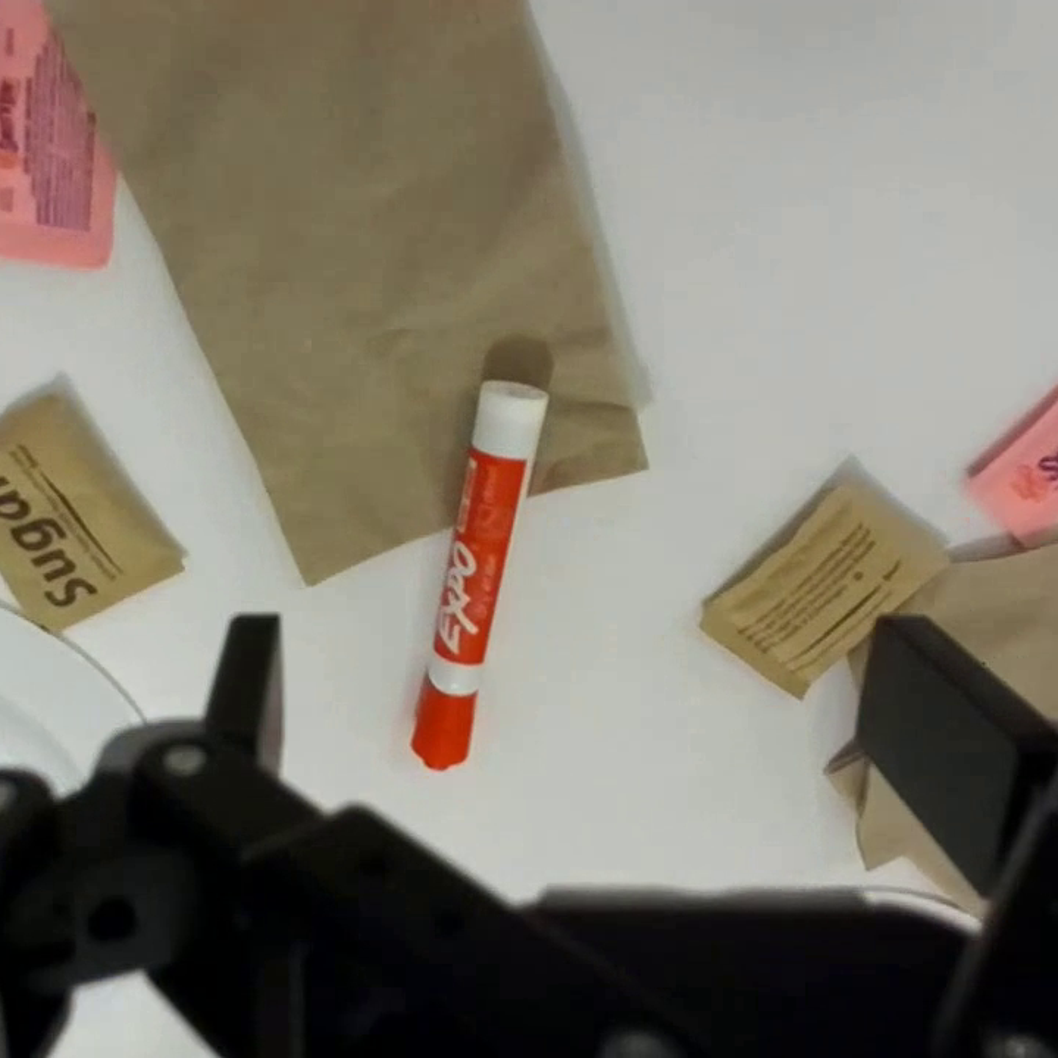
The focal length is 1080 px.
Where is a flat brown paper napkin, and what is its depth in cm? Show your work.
Location: (359, 237)
Edges: (177, 293), (577, 154)
Apparent span = √((577 − 177)² + (293 − 154)²) = 423 px
Actual span ≈ 10.9 cm
Distance = focal length × actual span ÷ apparent span = 1080 × 10.9 ÷ 423 = 27.8 cm
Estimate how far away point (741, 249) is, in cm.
29.3
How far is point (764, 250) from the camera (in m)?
0.294
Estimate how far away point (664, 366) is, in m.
0.304
